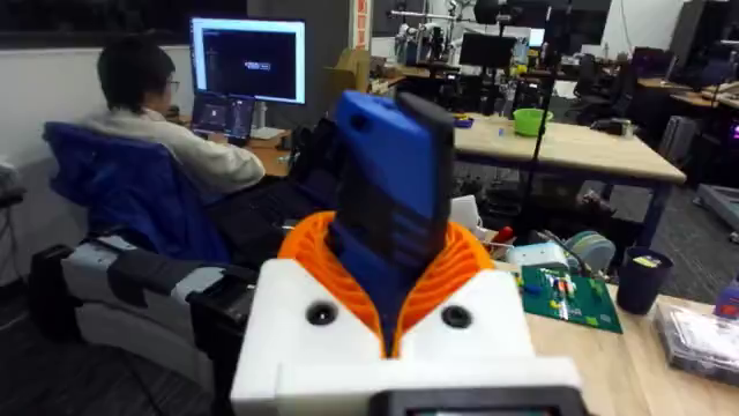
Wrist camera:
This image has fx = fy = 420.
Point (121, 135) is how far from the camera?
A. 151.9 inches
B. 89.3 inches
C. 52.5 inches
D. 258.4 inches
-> C
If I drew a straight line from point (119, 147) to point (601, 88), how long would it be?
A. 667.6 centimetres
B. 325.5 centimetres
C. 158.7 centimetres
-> A
